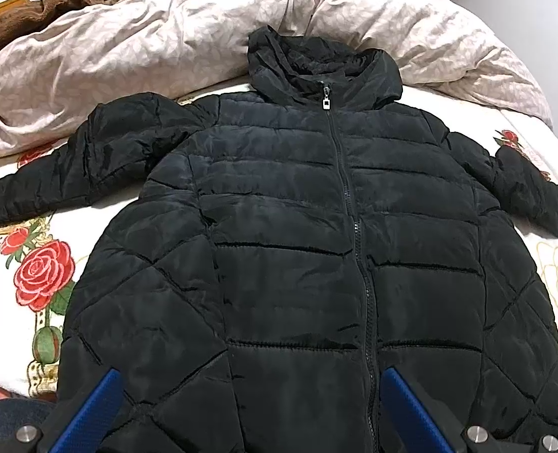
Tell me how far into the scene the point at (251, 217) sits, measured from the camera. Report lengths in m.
0.29 metres
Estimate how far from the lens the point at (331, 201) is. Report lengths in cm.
33 centimetres
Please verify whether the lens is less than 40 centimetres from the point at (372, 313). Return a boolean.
true
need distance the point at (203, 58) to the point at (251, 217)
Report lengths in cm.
40 centimetres
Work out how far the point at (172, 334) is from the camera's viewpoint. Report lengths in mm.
196 millimetres
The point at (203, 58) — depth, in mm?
515 millimetres
